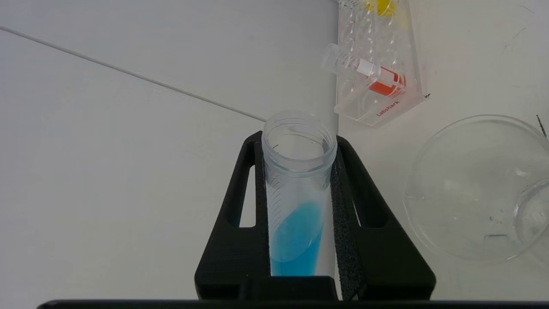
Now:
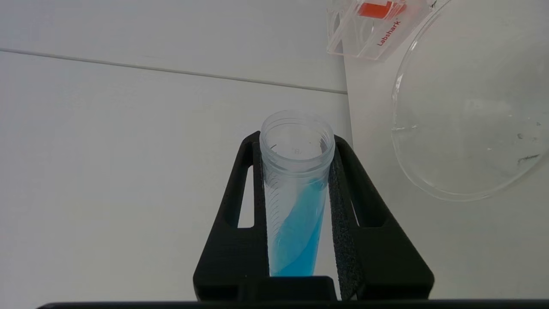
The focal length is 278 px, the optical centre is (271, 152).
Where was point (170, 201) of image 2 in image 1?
[162, 219]
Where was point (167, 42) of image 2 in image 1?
[185, 66]
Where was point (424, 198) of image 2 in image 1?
hidden
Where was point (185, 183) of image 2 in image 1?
[180, 204]
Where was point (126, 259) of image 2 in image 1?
[107, 273]
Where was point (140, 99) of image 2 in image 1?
[150, 113]
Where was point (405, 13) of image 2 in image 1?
[403, 96]
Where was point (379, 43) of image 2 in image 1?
[378, 114]
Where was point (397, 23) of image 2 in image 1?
[396, 102]
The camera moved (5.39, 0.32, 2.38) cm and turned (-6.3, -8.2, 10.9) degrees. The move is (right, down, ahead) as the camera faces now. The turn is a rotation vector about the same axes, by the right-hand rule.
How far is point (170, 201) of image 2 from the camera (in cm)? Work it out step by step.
Same point in image 1: (162, 219)
Lens distortion: small
Corrected for the turn = (162, 219) rotated by (6.3, 8.2, -10.9) degrees = (218, 200)
Shift in x = 218 - 170 = 48 px
Pixels from centre = 218 - 271 = -53 px
Depth = (focal length · move right - pixels from centre · move ahead) / shift = (278 · 5.39 - (-53) · 2.38) / 48 = (1498.42 - (-126.14)) / 48 = 1624.56 / 48 = 33.8 cm
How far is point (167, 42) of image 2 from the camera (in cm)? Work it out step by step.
Same point in image 1: (185, 66)
Lens distortion: small
Corrected for the turn = (185, 66) rotated by (6.3, 8.2, -10.9) degrees = (207, 50)
Shift in x = 207 - 167 = 40 px
Pixels from centre = 207 - 271 = -64 px
Depth = (focal length · move right - pixels from centre · move ahead) / shift = (278 · 5.39 - (-64) · 2.38) / 40 = (1498.42 - (-152.32)) / 40 = 1650.74 / 40 = 41.3 cm
